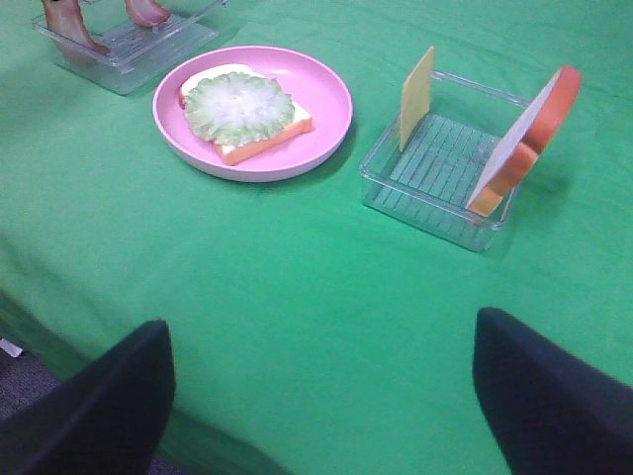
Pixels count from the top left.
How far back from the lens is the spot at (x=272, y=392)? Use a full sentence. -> The depth of the spot at (x=272, y=392) is 351 mm.
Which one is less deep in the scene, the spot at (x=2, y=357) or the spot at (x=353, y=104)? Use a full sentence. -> Weighing the spot at (x=2, y=357) against the spot at (x=353, y=104) for camera distance, the nearer is the spot at (x=353, y=104).
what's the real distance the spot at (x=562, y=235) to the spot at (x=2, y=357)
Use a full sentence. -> The spot at (x=562, y=235) and the spot at (x=2, y=357) sit about 1099 mm from each other.
